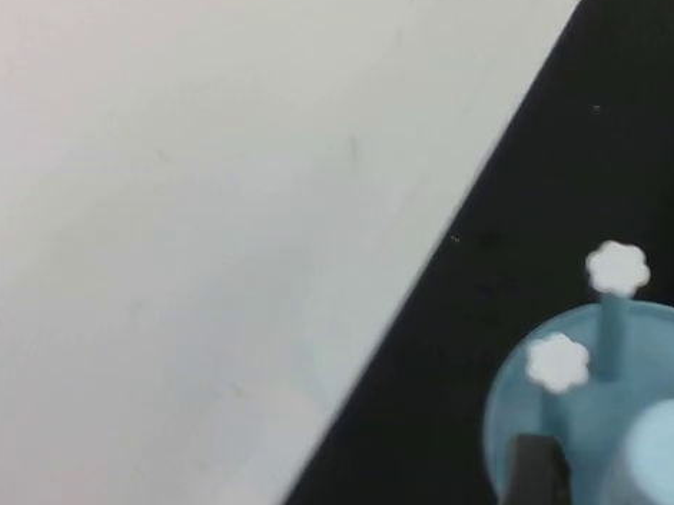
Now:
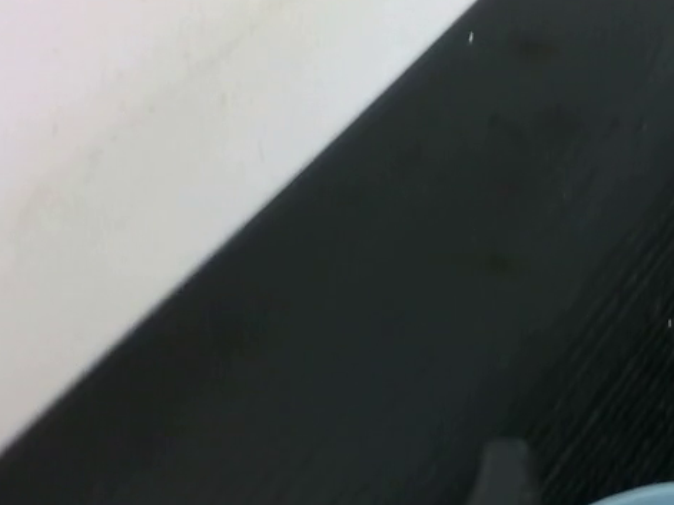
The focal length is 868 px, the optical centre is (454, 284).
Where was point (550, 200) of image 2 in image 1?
[507, 334]
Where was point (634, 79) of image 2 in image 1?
[540, 248]
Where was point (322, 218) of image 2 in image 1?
[390, 373]
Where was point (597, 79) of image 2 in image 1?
[519, 253]
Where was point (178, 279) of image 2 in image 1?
[326, 427]
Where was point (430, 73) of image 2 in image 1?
[427, 275]
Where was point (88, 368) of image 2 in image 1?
[295, 484]
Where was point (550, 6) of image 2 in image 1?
[485, 214]
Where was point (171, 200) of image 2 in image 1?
[316, 397]
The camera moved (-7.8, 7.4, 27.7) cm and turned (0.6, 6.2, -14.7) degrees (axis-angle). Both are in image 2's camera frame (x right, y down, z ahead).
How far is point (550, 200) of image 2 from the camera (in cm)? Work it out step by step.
Same point in image 1: (507, 334)
Lens distortion: small
Corrected for the turn = (507, 334) rotated by (-0.6, -6.2, 14.7) degrees = (398, 343)
Parallax in x = 398 - 550 = -152 px
Pixels from centre = 398 - 454 = -56 px
Depth = (focal length × move right - pixels from centre × move ahead) / parallax = (868 × (-7.8) - (-56) × 27.7) / (-152) = (-6770.4 - (-1551.2)) / (-152) = -5219.2 / (-152) = 34.3 cm
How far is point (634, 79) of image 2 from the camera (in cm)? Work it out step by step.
Same point in image 1: (540, 248)
Lens distortion: small
Corrected for the turn = (540, 248) rotated by (-0.6, -6.2, 14.7) degrees = (452, 268)
Parallax in y = 268 - 79 = 189 px
Pixels from centre = 268 - 284 = -16 px
Depth = (focal length × move down - pixels from centre × move ahead) / parallax = (868 × 7.4 - (-16) × 27.7) / 189 = (6423.2 - (-443.2)) / 189 = 6866.4 / 189 = 36.3 cm
